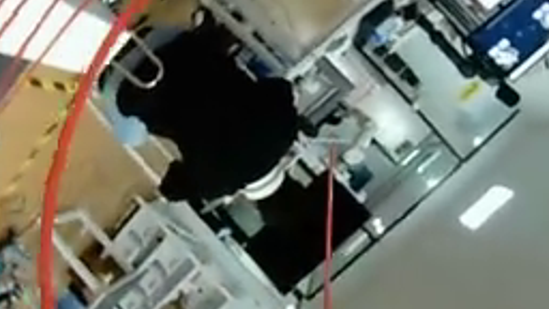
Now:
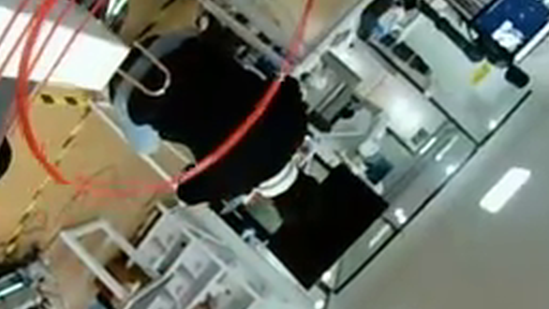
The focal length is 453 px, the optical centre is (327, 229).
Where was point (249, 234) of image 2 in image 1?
[225, 234]
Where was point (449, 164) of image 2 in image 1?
[431, 177]
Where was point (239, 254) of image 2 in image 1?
[214, 253]
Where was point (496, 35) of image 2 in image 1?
[492, 52]
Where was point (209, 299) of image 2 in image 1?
[180, 296]
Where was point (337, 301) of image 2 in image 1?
[309, 307]
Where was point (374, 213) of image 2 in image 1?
[356, 222]
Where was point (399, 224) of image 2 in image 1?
[377, 234]
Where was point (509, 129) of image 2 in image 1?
[493, 147]
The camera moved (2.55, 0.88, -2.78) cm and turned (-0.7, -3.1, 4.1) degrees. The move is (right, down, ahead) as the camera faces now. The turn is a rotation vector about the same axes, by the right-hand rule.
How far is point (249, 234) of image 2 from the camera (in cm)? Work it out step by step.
Match in image 1: (225, 234)
Lens distortion: small
Corrected for the turn = (225, 234) rotated by (0.7, 3.1, -4.1) degrees = (251, 235)
Disparity in x = 251 - 249 = 2 px, too small to triangulate
Depth ≈ 646.7 cm
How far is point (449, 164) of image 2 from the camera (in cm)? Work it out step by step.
Match in image 1: (431, 177)
Lens distortion: small
Corrected for the turn = (431, 177) rotated by (0.7, 3.1, -4.1) degrees = (453, 162)
Disparity in x = 453 - 449 = 4 px, too small to triangulate
Depth ≈ 624.5 cm
